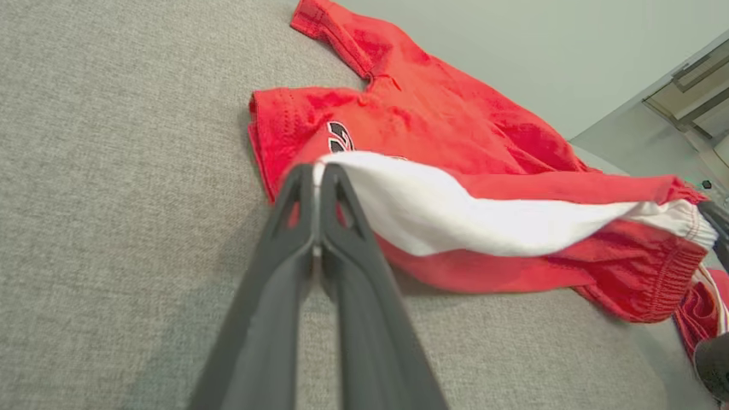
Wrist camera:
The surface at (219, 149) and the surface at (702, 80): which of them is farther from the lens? My answer is the surface at (702, 80).
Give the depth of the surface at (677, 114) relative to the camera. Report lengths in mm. Maybe 3524 millimetres.
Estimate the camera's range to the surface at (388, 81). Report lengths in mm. The depth is 263 millimetres.
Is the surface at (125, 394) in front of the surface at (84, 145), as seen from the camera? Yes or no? yes
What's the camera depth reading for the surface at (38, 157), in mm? Its depth is about 120 millimetres.
